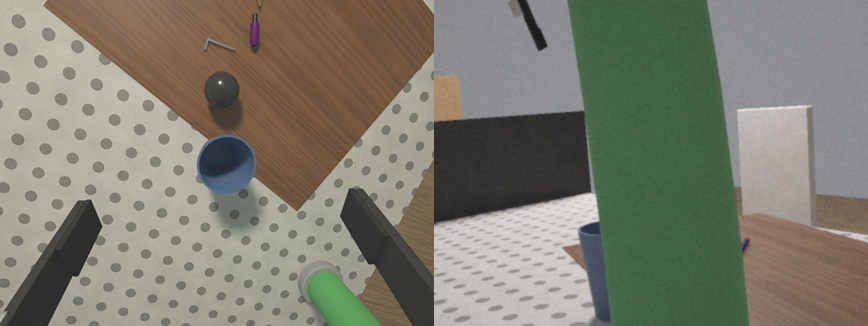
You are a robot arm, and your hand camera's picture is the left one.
distance the spot at <407, 97> and the plug at <254, 30>
12.6 inches

distance the hex key at <218, 43> and the cup at <225, 164>
7.9 inches

distance the spot at <254, 202> and the ball at <222, 89>
8.6 inches

distance the spot at <144, 230> and the spot at <248, 257>
8.2 inches

